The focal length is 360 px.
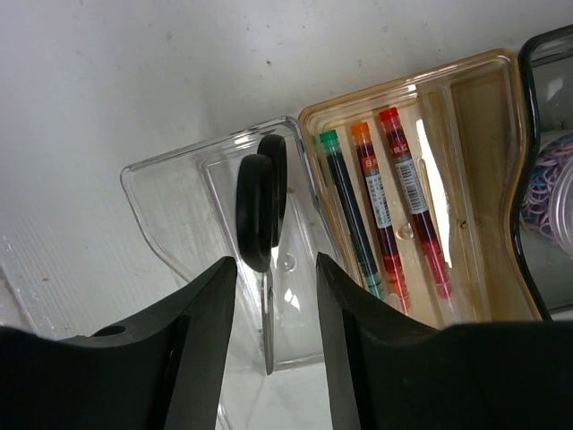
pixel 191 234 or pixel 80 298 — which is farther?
pixel 80 298

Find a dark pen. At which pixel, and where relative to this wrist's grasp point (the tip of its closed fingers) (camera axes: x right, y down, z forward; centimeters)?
[345,202], offset (3.7, -2.8, 4.8)

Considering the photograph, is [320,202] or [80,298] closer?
[320,202]

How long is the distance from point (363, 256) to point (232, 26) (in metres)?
0.145

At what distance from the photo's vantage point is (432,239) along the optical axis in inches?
7.68

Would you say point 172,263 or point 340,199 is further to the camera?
point 172,263

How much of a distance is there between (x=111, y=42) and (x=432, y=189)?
196 mm

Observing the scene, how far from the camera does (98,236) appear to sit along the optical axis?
0.742 ft

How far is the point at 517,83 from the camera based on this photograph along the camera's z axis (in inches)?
4.72

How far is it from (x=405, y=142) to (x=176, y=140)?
0.418 feet

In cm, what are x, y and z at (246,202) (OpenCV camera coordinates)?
(-1.3, -0.5, 11.3)

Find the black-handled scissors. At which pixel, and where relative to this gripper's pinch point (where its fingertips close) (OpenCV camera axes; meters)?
(260, 202), offset (-0.004, -0.024, -0.035)

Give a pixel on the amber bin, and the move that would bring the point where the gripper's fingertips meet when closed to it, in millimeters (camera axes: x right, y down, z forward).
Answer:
[483, 116], offset (91, -63, 5)

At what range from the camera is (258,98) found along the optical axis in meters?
0.194

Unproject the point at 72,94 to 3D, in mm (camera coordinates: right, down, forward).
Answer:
(-125, -72, 204)

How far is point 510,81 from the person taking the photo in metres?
0.123

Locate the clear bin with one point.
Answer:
(169, 197)

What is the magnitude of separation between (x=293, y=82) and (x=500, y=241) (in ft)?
0.434

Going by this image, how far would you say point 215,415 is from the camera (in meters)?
0.103

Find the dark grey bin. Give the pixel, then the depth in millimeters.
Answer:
(555, 55), 175 millimeters

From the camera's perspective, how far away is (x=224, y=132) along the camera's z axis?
20.1 cm

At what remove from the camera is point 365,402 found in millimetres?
61
